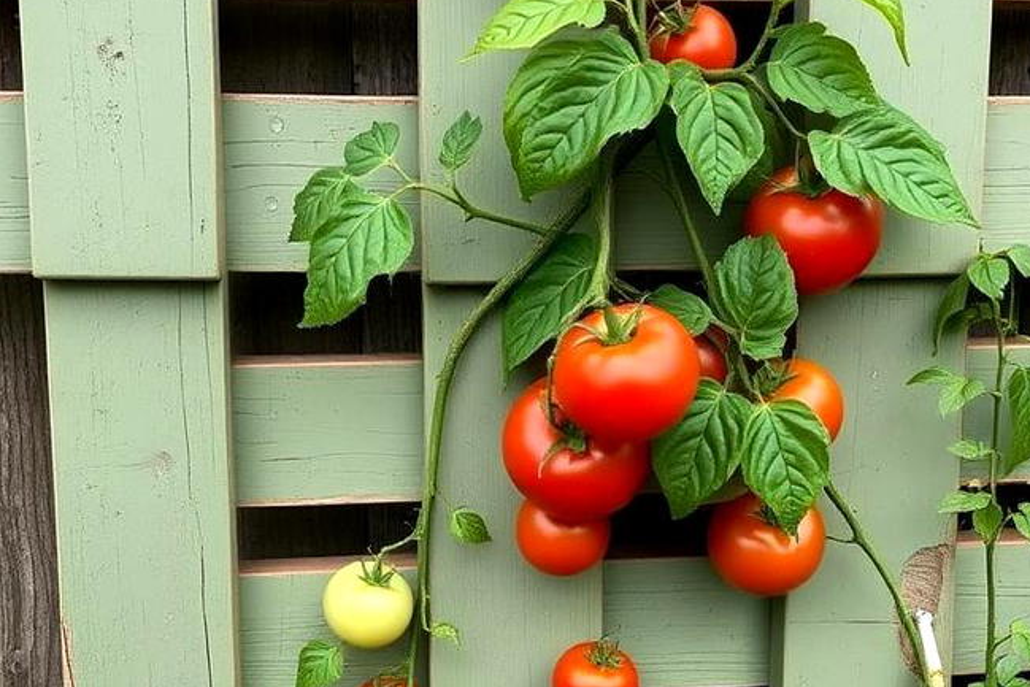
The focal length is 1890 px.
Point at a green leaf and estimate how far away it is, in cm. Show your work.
Position in the image: (891, 165)
Edge pixels: (813, 129), (975, 219)
Apparent size = √((975 − 813)² + (219 − 129)²) = 185 px
True size ≈ 8.1 cm
Distance = focal length × true size ÷ apparent size = 1890 × 8.1 ÷ 185 = 82.8 cm
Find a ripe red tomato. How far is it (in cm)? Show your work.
Position in the image: (626, 372)
Edge pixels: (553, 389), (699, 354)
Apparent size = √((699 − 553)² + (389 − 354)²) = 150 px
True size ≈ 6.2 cm
Distance = focal length × true size ÷ apparent size = 1890 × 6.2 ÷ 150 = 78.1 cm
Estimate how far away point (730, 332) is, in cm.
85.8
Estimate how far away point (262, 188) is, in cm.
88.6
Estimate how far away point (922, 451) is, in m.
0.932
